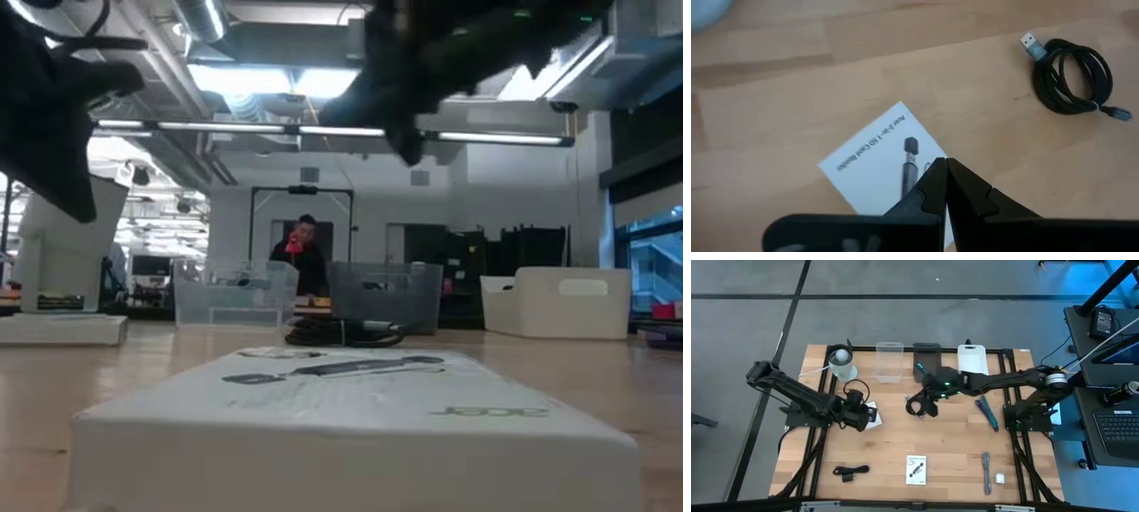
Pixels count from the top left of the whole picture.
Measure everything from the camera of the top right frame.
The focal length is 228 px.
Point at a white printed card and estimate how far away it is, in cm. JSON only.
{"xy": [874, 160], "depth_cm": 18.0}
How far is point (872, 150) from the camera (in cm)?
18.1
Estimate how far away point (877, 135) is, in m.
0.184
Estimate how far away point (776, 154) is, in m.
0.177
